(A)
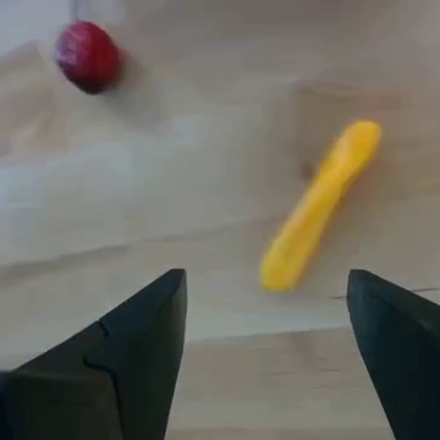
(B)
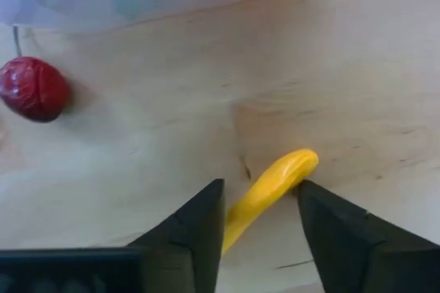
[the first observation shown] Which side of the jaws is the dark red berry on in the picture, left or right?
Left.
